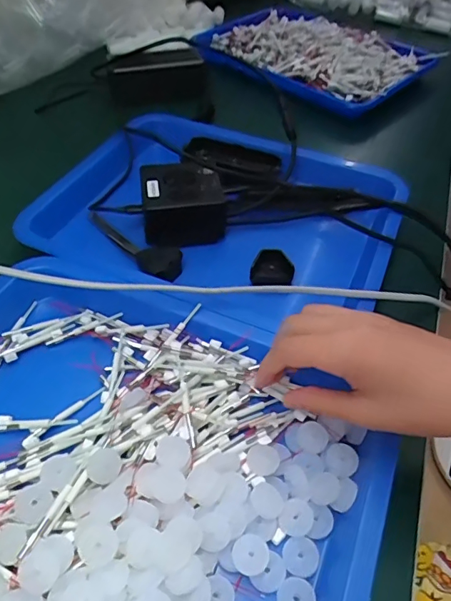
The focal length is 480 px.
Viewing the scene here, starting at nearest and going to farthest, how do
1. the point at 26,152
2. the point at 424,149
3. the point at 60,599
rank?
1. the point at 60,599
2. the point at 26,152
3. the point at 424,149

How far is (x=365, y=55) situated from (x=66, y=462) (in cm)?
64.9

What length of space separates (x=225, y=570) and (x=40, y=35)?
669mm

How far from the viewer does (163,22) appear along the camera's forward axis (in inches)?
30.49

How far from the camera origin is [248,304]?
1.237 ft

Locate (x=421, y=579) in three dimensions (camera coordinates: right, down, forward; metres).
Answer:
(0.187, 0.267, 0.456)

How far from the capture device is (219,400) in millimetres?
338

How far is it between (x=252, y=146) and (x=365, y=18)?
1.820ft

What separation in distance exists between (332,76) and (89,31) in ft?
1.180

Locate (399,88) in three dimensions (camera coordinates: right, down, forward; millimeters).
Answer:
(254, -311, 699)

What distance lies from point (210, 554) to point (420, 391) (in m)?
0.151

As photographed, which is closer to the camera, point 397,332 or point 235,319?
point 397,332

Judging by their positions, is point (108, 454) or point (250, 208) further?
point (250, 208)

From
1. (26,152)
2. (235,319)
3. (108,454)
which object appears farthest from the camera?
(26,152)

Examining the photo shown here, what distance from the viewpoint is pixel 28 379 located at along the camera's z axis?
1.182 ft

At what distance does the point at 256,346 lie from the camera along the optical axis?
14.16 inches

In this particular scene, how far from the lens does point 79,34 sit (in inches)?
26.76

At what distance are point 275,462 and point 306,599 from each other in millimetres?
76

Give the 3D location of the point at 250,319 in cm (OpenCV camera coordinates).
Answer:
(1.9, 1.5, 37.2)

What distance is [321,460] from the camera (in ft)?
1.040

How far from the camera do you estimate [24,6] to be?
613 mm

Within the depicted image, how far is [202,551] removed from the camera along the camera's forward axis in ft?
0.907

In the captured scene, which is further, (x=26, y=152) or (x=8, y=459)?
(x=26, y=152)
